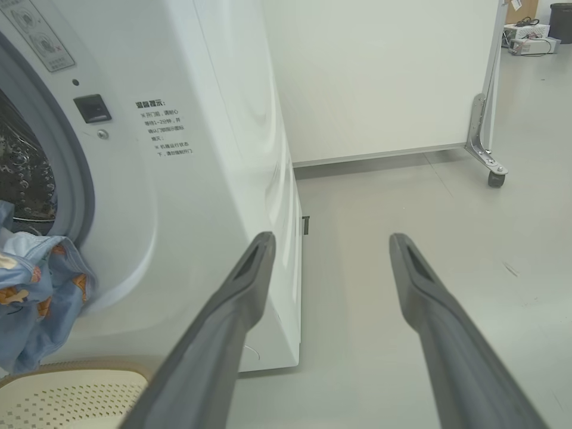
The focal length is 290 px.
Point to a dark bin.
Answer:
[565, 21]

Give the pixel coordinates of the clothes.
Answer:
[0, 286]

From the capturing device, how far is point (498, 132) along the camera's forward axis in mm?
1078

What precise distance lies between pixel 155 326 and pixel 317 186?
690 millimetres

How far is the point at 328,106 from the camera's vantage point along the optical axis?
2.772 feet

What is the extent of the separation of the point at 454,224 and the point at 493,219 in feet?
0.340

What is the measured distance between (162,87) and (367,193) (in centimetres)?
76.8

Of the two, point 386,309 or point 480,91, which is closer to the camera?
point 386,309

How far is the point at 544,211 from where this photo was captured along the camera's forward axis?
0.703 m

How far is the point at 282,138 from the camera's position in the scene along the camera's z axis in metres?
0.624

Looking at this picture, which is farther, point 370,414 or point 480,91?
point 480,91

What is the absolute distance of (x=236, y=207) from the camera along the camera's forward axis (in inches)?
11.51

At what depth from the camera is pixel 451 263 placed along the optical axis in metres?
0.637

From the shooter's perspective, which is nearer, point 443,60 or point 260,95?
point 260,95

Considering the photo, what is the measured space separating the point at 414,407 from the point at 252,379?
27.4cm

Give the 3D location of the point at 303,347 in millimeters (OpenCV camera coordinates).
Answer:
(32, 251, 550)

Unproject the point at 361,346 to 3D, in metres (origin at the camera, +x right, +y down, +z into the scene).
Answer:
(0.137, 0.245, 0.529)

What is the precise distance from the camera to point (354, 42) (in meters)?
0.750

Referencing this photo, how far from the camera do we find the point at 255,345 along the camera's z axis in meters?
0.449
